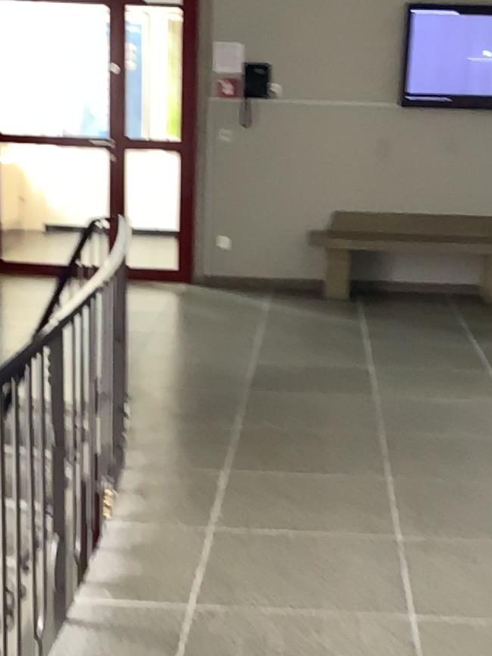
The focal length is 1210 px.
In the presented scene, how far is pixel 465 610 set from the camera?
373 centimetres

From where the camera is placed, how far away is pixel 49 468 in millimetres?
3394

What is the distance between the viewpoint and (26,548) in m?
3.17

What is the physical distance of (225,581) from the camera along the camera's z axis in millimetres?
3899

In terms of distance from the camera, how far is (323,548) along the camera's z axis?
13.8 feet

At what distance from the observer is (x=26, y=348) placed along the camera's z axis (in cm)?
324
